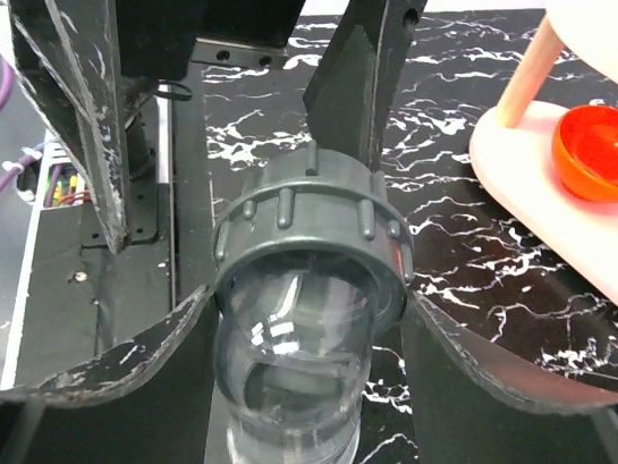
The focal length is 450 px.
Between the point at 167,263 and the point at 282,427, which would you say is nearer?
the point at 282,427

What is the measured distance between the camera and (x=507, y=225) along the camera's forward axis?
1.516 feet

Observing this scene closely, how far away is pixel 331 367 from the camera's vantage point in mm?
121

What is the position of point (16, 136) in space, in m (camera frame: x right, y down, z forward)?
(-0.317, -0.103, 0.485)

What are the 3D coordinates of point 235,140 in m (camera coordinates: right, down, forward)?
(-0.083, -0.103, 0.503)

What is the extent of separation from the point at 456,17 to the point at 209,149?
43.8 cm

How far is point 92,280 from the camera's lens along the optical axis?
0.397m

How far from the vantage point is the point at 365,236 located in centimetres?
11.9

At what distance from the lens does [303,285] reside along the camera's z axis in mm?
118

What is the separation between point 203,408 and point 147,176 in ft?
1.232

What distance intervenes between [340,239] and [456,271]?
1.120 ft

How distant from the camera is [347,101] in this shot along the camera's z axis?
7.02 inches

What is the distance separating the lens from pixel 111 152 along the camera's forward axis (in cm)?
12.5

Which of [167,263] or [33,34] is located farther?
[167,263]

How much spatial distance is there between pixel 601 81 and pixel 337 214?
2.157ft

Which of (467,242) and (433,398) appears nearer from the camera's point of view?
(433,398)

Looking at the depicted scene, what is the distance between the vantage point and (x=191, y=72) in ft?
1.852

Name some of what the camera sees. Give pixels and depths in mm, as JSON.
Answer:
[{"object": "red bowl", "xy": [612, 152], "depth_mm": 435}, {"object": "dark ribbed collar", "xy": [313, 214], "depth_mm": 119}, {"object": "grey-translucent pipe", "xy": [294, 405], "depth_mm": 124}]
